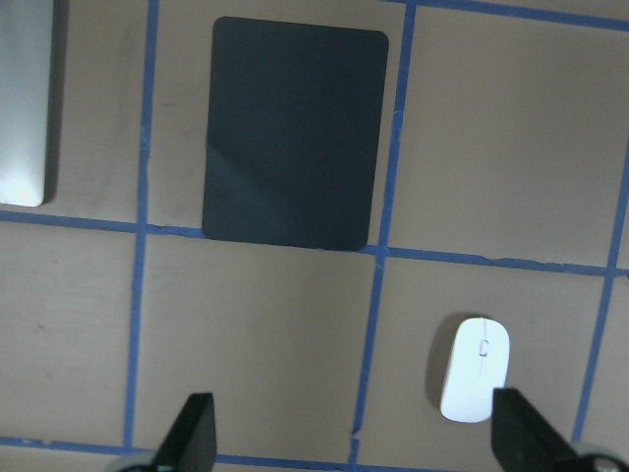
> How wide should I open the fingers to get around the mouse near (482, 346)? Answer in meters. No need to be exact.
0.06 meters.
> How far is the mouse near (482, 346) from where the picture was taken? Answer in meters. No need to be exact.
0.46 meters.
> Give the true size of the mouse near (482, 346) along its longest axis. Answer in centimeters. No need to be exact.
11 centimeters.
